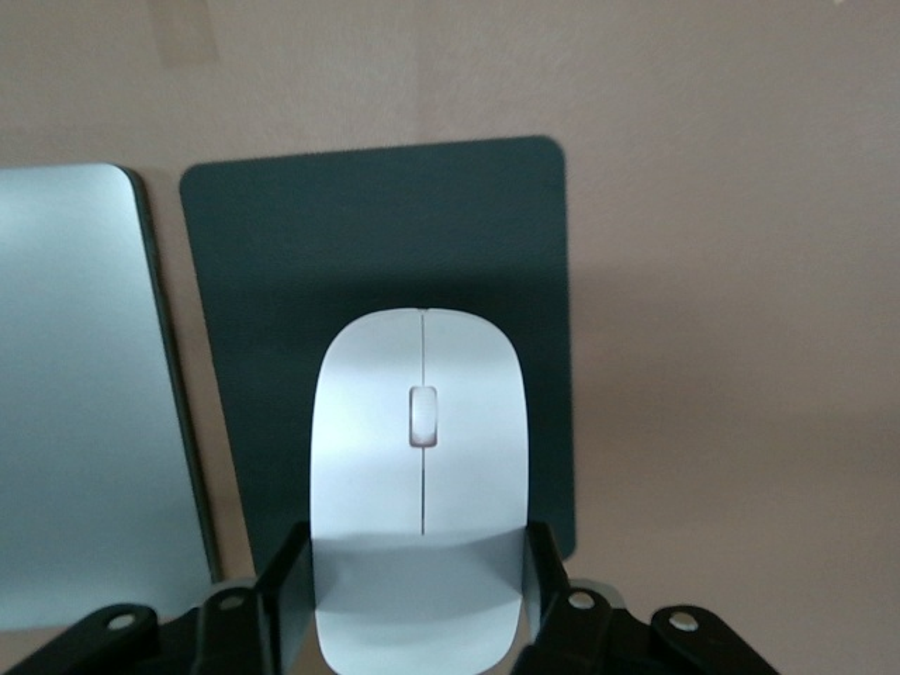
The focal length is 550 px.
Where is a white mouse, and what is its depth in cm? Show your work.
Pixel: (419, 460)
Opposite edges: (311, 492), (526, 492)
Span in the image = 526 − 311 = 215 px
Physical span ≈ 5.6 cm
Distance = focal length × physical span ÷ span in the image = 550 × 5.6 ÷ 215 = 14.3 cm
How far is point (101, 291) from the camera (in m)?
0.227
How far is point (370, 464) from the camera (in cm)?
14.0
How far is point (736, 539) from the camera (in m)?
0.281
